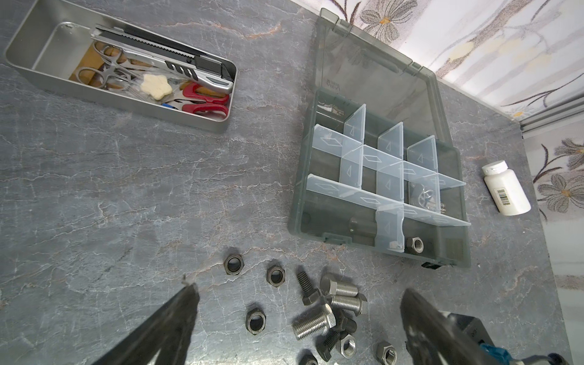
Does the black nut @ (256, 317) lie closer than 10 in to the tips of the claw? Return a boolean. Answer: True
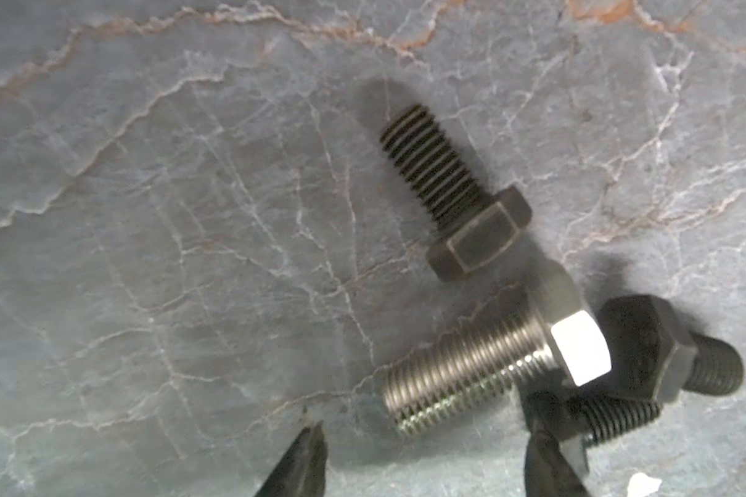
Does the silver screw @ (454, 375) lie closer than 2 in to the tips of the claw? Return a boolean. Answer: True
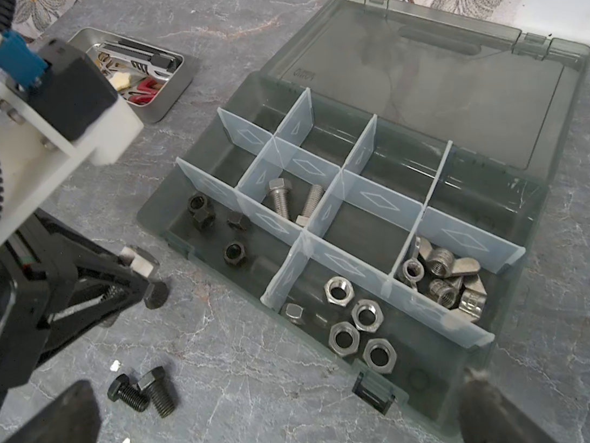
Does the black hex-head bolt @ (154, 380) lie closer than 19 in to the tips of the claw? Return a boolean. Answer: True
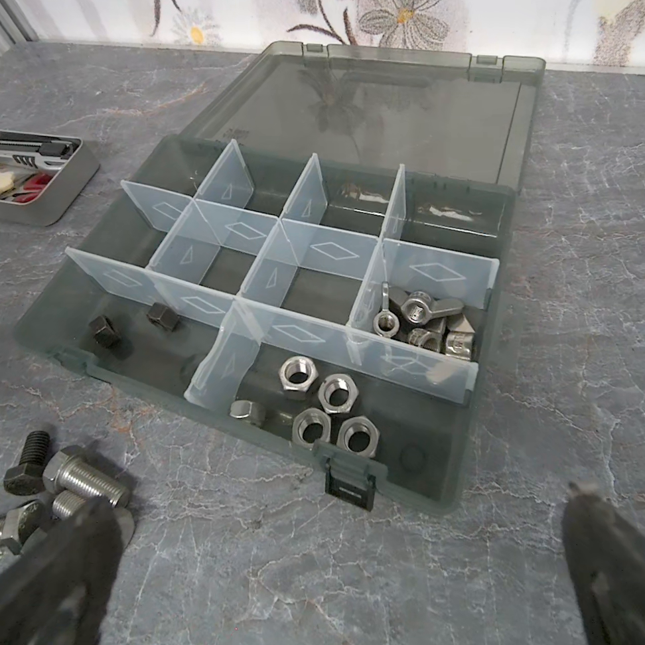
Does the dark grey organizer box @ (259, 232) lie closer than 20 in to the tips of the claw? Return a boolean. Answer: True
